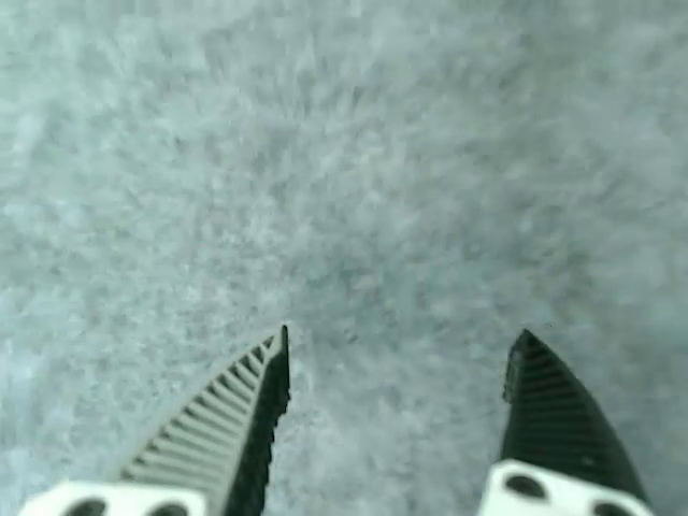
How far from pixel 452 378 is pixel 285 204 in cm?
7.1

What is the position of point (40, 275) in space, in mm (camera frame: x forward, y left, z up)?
(155, 93, -7)

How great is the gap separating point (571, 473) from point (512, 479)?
0.011m

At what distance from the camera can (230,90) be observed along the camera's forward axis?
153mm

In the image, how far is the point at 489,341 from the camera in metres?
0.137

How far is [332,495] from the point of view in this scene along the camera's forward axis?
5.72 inches

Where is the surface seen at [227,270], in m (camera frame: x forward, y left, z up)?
(0.150, 0.033, -0.005)

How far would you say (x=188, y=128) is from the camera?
6.06 inches

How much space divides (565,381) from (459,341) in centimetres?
3.7

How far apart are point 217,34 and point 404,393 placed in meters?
0.123

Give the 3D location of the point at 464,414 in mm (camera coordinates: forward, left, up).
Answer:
(139, -37, -45)

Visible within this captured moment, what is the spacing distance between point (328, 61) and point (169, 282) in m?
0.083

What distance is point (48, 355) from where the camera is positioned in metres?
0.155

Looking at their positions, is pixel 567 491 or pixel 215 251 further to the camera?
pixel 215 251

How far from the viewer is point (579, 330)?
5.30 inches

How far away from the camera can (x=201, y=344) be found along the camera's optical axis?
0.491ft

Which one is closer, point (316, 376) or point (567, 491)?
point (567, 491)

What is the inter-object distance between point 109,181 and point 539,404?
13.7 centimetres

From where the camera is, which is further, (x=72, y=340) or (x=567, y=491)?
(x=72, y=340)

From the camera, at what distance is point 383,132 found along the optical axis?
0.481 feet

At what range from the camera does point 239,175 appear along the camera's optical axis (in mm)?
151
